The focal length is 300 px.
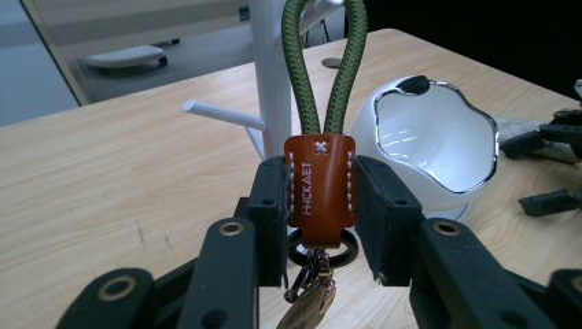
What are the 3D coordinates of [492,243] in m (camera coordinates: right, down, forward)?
(0.192, 0.075, 0.282)

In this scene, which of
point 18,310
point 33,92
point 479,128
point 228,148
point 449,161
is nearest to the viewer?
point 18,310

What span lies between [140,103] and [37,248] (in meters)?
0.26

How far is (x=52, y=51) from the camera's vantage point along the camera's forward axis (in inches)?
48.24

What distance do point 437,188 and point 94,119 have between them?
45.0 cm

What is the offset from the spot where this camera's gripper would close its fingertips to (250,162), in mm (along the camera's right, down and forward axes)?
(-59, -10, 249)

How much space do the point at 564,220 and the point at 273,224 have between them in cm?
36.6

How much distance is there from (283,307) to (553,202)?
0.888ft

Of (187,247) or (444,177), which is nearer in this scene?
(187,247)

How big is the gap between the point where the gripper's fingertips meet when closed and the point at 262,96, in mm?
81

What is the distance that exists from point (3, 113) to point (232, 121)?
60.78 inches

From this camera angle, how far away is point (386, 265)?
8.0cm

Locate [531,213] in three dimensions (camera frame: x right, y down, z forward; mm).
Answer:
(241, 49, 296)

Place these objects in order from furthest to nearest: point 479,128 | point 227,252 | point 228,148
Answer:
point 228,148
point 479,128
point 227,252

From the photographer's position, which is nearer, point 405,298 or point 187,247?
point 405,298

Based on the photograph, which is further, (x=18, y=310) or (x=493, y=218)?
(x=493, y=218)

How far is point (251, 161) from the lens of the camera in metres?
0.36

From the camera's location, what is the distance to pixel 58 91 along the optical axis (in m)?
1.33

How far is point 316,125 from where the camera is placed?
10.2 centimetres

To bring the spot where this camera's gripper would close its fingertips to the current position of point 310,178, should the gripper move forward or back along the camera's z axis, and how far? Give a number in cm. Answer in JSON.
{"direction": "back", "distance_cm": 1.9}

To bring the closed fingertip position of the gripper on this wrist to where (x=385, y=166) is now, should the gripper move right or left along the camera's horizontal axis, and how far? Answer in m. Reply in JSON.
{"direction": "right", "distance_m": 0.020}

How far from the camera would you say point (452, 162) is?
30.8 cm

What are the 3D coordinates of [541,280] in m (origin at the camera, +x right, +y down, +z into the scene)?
(0.217, 0.100, 0.256)

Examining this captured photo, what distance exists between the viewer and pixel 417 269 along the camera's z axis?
0.245 feet

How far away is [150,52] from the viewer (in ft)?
6.15

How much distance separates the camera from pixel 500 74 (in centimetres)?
54.0

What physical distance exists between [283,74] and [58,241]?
0.893 ft
